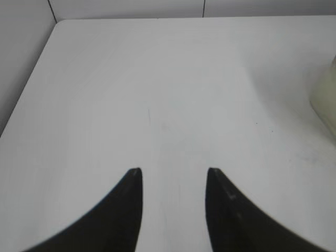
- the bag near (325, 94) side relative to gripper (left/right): right
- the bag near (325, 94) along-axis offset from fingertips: 28.9 centimetres
